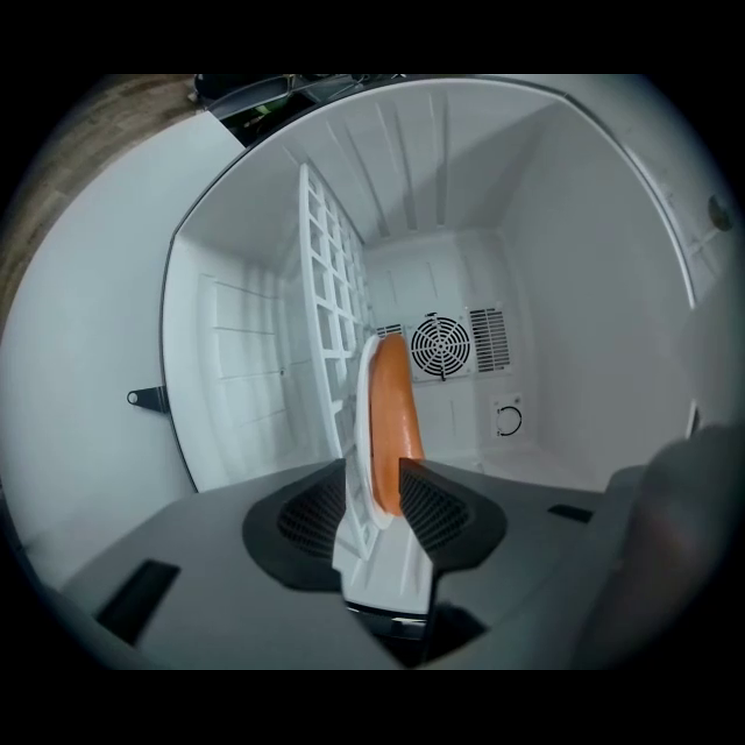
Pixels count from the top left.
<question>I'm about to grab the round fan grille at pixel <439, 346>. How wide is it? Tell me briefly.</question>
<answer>Around 3.3 inches, I'd say.</answer>
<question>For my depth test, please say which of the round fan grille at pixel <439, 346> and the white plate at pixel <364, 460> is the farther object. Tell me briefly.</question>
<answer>The round fan grille is further away.</answer>
